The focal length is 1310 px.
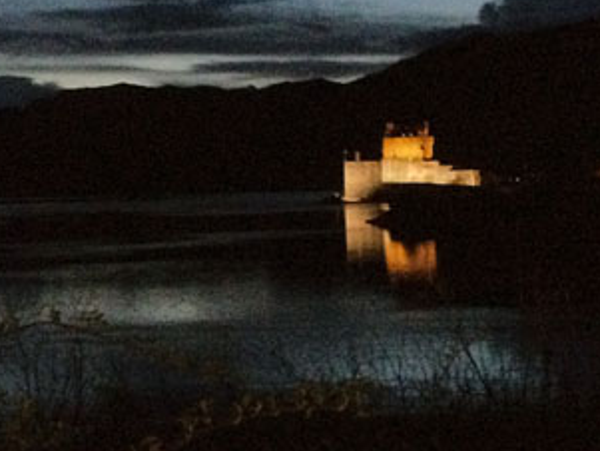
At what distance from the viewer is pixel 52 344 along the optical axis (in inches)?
973

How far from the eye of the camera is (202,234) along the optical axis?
78.7 m

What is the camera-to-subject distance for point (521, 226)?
217ft

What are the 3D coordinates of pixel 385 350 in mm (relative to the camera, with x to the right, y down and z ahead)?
(1554, 2247, 23756)

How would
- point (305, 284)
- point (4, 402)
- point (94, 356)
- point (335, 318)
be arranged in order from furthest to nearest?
1. point (305, 284)
2. point (335, 318)
3. point (94, 356)
4. point (4, 402)

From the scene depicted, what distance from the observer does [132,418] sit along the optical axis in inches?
427

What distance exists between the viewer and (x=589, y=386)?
1379 centimetres

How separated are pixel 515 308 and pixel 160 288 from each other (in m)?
14.9

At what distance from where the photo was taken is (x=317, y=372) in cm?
1998

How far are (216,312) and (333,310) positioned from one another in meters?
3.19

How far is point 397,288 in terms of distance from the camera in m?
41.1

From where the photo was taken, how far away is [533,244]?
5579 cm

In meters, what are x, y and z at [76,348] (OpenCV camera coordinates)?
(-1.46, 0.80, 8.61)

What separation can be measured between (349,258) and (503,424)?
45.7 metres

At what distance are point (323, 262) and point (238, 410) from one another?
1873 inches

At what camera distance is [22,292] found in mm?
40970

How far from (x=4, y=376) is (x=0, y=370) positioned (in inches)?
8.4

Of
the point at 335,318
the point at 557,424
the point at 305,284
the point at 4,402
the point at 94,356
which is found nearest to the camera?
the point at 4,402

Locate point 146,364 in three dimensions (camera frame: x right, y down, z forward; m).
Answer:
(-2.61, 2.35, 22.45)

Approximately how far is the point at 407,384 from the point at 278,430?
3796mm

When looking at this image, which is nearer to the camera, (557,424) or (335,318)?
(557,424)

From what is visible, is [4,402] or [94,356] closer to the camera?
[4,402]

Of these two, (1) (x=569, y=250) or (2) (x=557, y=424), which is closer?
(2) (x=557, y=424)
